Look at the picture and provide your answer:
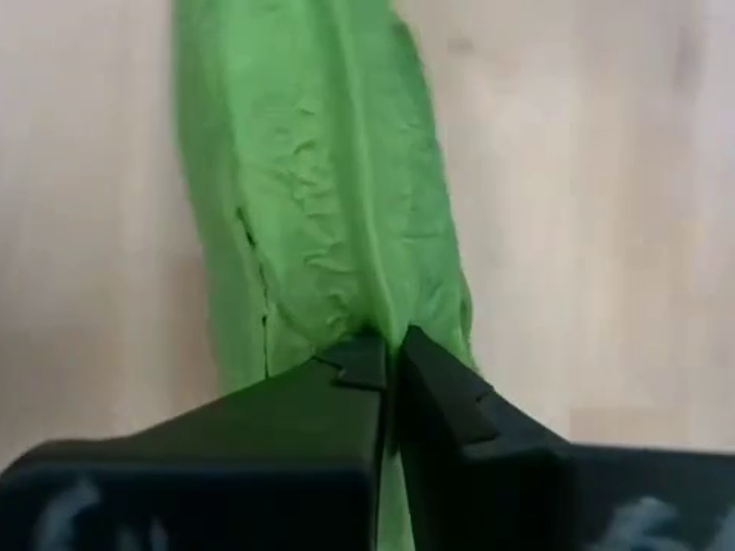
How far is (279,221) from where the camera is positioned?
0.11 meters

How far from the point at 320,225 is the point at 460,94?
7.8 centimetres

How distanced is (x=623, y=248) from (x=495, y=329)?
0.06 meters

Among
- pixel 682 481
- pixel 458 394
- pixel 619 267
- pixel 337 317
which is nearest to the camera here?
pixel 682 481

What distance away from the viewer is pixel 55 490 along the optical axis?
0.112ft

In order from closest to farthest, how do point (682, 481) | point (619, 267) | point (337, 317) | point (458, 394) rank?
1. point (682, 481)
2. point (458, 394)
3. point (337, 317)
4. point (619, 267)

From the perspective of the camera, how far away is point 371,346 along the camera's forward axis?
0.299 ft

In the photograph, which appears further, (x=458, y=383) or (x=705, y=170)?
(x=705, y=170)

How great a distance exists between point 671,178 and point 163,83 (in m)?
0.17

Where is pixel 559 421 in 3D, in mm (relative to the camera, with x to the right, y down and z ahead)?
(63, 48, 168)

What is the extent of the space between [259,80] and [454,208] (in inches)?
2.91

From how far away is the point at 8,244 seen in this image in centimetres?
11.8

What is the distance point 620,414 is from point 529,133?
0.10 m

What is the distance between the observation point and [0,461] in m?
0.12

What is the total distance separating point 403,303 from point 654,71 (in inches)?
5.51

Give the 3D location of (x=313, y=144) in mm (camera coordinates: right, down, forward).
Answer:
(-12, -29, 108)

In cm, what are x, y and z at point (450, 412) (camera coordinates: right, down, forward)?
(1.2, 1.9, 7.2)

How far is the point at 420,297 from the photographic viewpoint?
0.372 feet

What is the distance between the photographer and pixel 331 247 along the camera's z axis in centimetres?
10.8

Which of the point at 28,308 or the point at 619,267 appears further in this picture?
the point at 619,267

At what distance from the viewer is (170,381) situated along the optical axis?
0.13m

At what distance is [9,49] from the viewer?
118 millimetres
